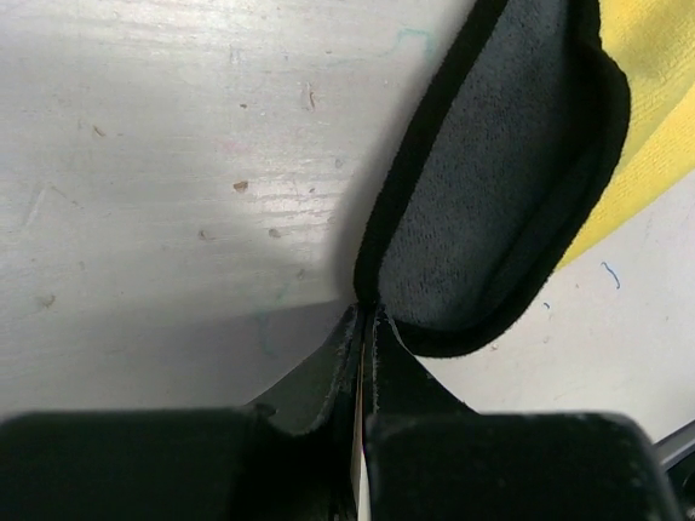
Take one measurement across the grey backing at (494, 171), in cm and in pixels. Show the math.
Actual size ≈ 12.1 cm
Edges: (426, 326), (567, 7)
Size in the image = √((567 - 426)² + (326 - 7)²) = 349 px
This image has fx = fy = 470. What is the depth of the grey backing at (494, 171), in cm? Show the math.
Distance from the camera = focal length · actual size / size in the image = 470 · 12.1 / 349 = 16.3 cm
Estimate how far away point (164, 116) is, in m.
0.108
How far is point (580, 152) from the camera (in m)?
0.182
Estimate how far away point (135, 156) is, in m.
0.107
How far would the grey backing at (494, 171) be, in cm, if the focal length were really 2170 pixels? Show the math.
Distance from the camera = focal length · actual size / size in the image = 2170 · 12.1 / 349 = 75.2 cm
